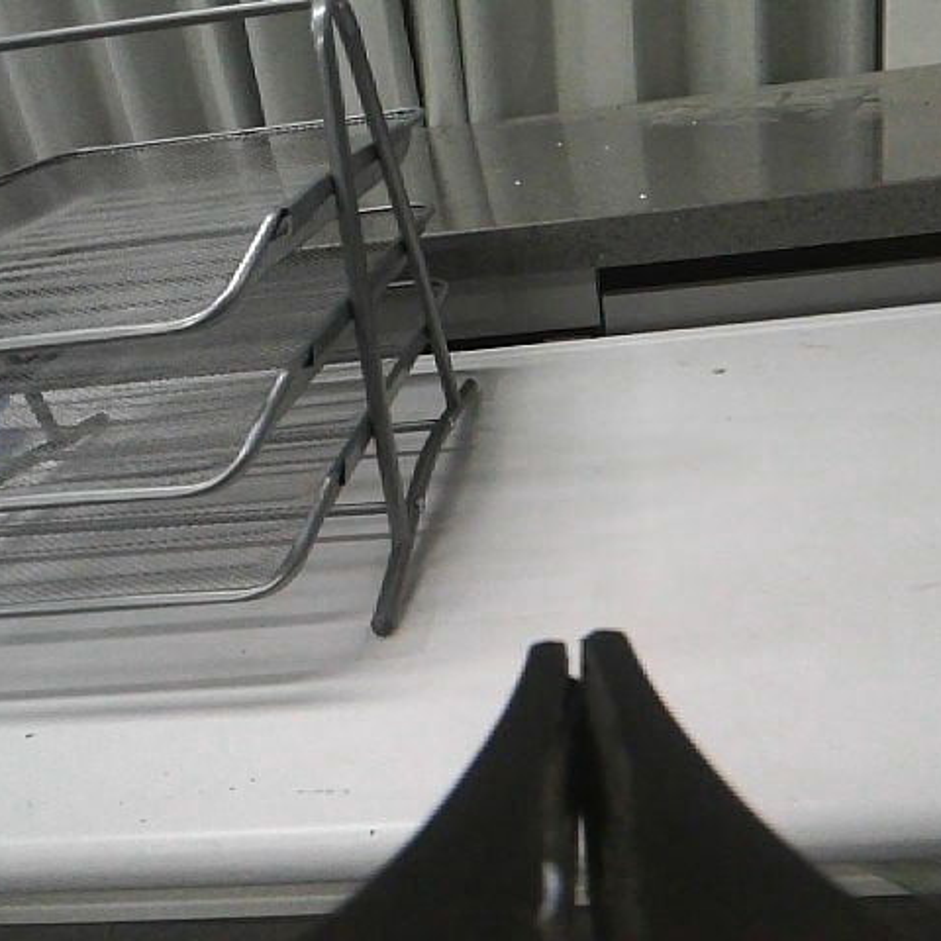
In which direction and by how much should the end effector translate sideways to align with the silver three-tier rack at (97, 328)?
left: 18.7 centimeters
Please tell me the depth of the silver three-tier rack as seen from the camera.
37.5 centimeters
